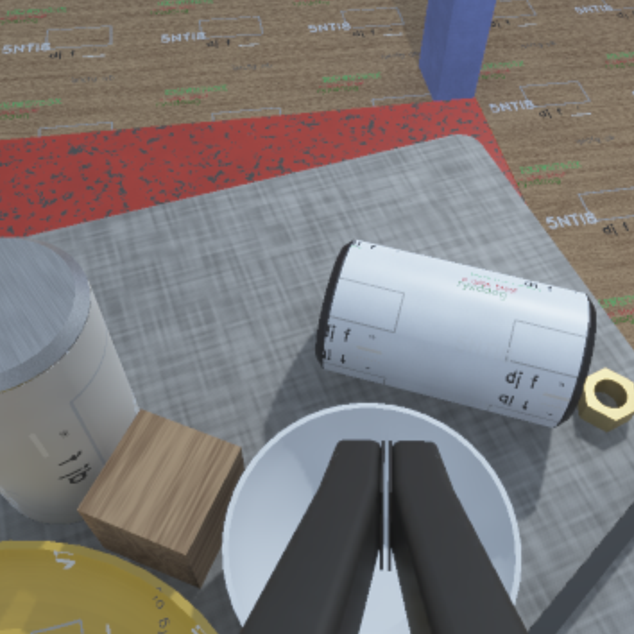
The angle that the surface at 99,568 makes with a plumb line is 37 degrees.
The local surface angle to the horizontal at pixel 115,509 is 0 degrees.
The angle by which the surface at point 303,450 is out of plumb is 28 degrees.
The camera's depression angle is 55 degrees.
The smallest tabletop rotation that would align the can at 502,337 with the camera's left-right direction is 16 degrees.
